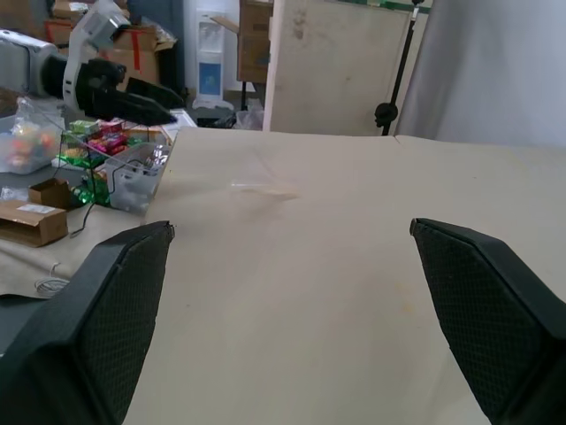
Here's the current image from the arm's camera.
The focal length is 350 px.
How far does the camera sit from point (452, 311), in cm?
8.1 centimeters
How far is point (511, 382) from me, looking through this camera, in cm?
6.3 centimeters
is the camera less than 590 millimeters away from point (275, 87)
no
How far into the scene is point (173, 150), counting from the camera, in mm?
514 millimeters
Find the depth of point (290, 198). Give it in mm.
418 millimeters
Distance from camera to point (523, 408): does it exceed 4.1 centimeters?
yes
